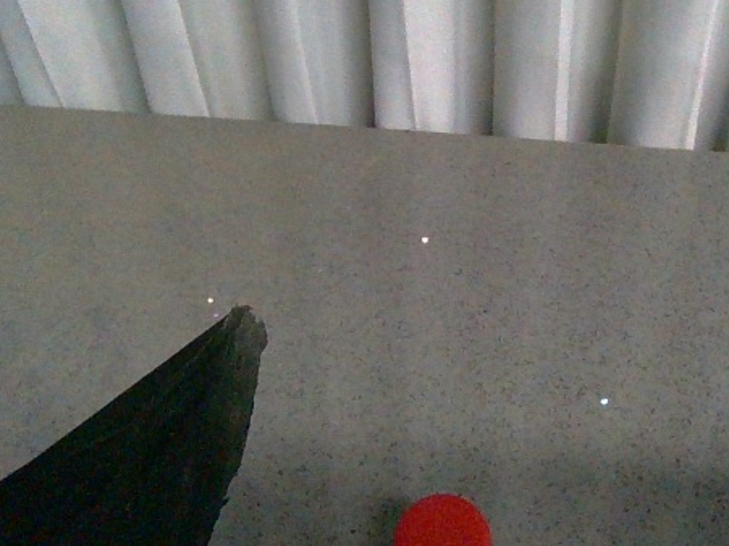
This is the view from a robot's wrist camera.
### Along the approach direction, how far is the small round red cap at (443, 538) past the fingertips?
2.9 in ahead.

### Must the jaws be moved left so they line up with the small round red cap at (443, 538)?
Yes

